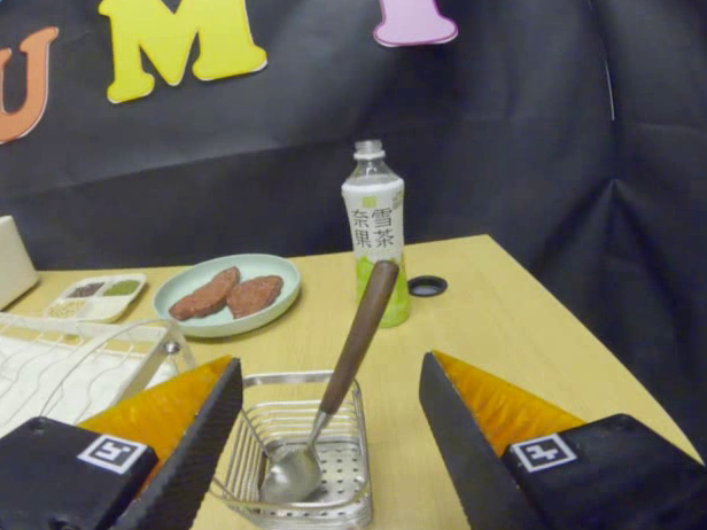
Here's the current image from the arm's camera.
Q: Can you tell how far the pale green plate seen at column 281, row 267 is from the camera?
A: I'd say 52 centimetres.
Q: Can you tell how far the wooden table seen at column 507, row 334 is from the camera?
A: I'd say 35 centimetres.
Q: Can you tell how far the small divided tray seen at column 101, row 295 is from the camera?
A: I'd say 48 centimetres.
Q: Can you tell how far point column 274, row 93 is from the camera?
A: I'd say 57 centimetres.
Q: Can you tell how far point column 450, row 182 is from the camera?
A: I'd say 65 centimetres.
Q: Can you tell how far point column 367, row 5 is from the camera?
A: I'd say 50 centimetres.
